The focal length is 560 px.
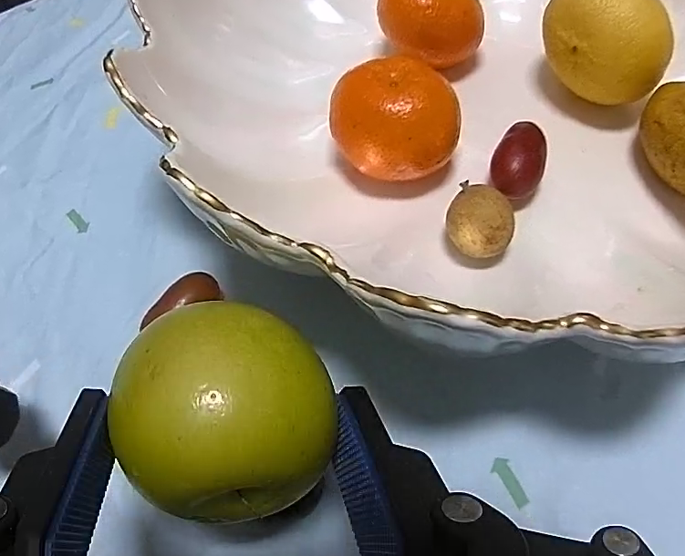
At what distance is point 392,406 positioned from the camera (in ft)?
0.532

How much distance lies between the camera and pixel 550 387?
160 millimetres

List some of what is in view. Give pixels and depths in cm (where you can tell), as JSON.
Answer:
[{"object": "white scalloped bowl", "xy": [269, 230]}, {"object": "lemon", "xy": [608, 38], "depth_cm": 17.7}, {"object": "large green apple", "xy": [221, 426], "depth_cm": 9.4}]

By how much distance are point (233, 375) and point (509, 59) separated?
20.4 cm

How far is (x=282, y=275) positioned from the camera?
0.190m

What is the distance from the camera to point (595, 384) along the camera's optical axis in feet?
0.522

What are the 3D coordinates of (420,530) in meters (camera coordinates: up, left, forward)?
(-0.039, -0.014, 0.081)

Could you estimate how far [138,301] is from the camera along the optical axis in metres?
0.188

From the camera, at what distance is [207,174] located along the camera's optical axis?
0.147 meters

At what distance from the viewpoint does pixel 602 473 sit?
144 millimetres

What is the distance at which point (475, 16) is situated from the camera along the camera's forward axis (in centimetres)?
21.0

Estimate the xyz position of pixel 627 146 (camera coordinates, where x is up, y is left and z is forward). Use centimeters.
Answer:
(5.0, -11.7, 20.1)

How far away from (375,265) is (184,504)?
0.311ft

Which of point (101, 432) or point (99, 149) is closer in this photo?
point (101, 432)

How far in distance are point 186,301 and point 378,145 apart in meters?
0.079

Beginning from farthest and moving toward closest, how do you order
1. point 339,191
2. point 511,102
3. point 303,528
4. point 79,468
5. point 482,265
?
point 511,102 > point 339,191 > point 482,265 > point 303,528 > point 79,468

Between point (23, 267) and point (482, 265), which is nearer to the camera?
point (482, 265)

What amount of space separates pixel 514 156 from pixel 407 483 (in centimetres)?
12.5
